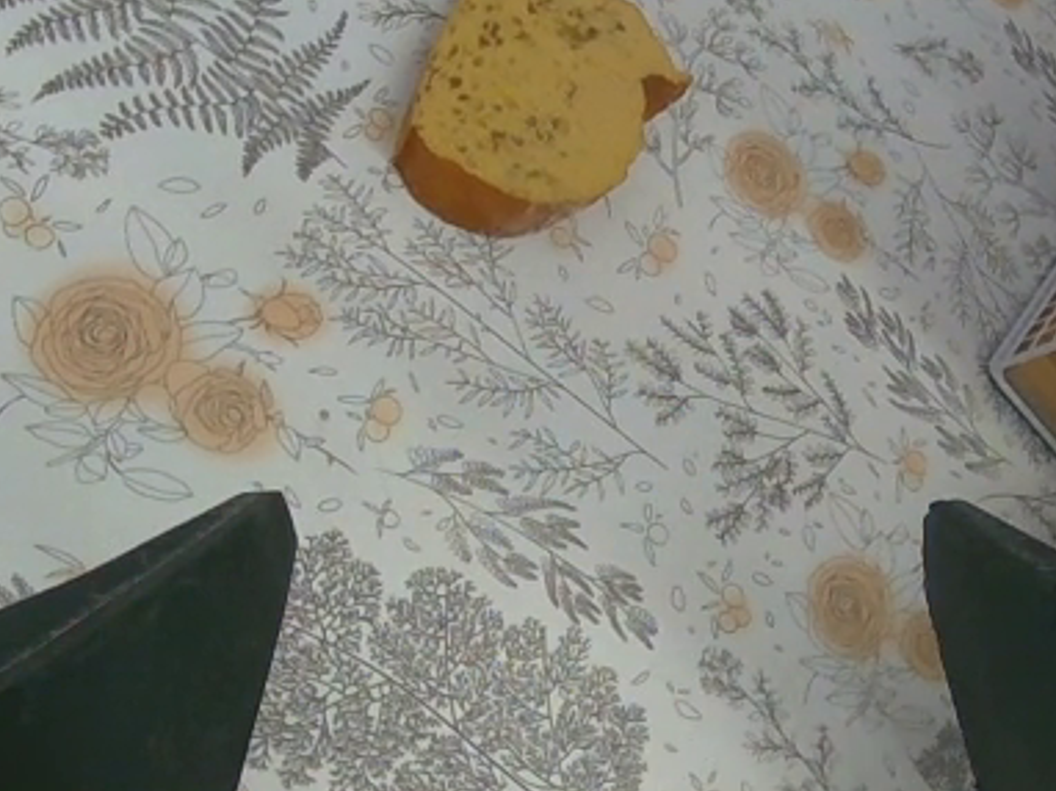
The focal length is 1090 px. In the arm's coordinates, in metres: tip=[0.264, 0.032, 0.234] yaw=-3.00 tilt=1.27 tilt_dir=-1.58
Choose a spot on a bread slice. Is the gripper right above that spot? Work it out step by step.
Bread slice: at (545, 78)
Spot straight below the gripper: (300, 669)
Offset right in the picture ~ 0.059 m
Offset up in the picture ~ 0.211 m
Picture right, in the arm's axes = (cos(yaw), sin(yaw)) = (cos(-3.00), sin(-3.00)) = (-0.990, -0.141)
Picture up, in the arm's axes = (-sin(yaw), cos(yaw)) = (0.141, -0.990)
Move = offset right * picture right + offset up * picture up = 0.059 * (-0.990, -0.141) + 0.211 * (0.141, -0.990) = (-0.029, -0.217) m
Goal = tip + move = (0.264, 0.032) + (-0.029, -0.217) = (0.235, -0.185) m
Length of the move = sqrt((-0.029)**2 + (-0.217)**2) = 0.219 m
Lined up (within 0.02 m)? 0.219 >= 0.02, so no
